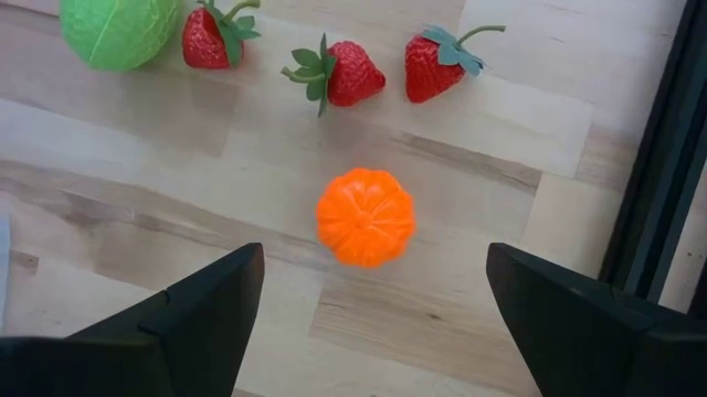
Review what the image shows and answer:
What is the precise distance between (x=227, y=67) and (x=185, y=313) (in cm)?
18.0

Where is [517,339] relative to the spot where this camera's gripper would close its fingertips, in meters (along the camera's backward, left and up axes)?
(0.016, -0.033, -0.018)

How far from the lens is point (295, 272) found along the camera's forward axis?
0.705ft

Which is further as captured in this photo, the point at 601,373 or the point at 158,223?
the point at 158,223

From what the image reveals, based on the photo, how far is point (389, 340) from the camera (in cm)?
21.5

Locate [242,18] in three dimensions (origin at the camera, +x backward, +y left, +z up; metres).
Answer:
(-0.191, 0.058, 0.096)

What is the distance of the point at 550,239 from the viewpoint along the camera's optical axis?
0.682ft

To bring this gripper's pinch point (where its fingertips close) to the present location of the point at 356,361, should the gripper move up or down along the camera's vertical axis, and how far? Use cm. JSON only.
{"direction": "down", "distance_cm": 8.0}

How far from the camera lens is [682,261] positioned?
0.206 meters

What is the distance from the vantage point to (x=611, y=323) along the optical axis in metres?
0.064

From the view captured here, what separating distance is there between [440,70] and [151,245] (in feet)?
0.633

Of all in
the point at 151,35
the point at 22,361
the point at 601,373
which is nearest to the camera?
the point at 22,361

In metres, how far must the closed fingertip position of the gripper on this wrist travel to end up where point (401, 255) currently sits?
0.105

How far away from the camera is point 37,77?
0.214m

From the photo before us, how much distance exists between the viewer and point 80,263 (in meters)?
0.219

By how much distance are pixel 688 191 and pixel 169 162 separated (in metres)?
0.287

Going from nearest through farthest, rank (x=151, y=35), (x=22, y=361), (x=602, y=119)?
1. (x=22, y=361)
2. (x=151, y=35)
3. (x=602, y=119)

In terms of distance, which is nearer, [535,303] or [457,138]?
[535,303]

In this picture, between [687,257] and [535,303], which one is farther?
[687,257]

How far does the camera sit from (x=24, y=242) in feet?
0.721

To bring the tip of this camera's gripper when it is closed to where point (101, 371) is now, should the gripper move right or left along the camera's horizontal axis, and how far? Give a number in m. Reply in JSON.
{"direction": "left", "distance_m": 0.042}

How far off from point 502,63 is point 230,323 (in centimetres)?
19.7

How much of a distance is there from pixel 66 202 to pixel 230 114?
115 millimetres

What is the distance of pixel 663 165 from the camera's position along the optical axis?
187mm

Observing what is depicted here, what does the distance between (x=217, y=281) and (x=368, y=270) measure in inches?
5.65

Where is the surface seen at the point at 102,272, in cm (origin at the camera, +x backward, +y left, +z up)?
(-21.9, 15.3, -4.6)

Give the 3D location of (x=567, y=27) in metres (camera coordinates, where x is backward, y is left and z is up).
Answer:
(-0.201, -0.122, 0.097)
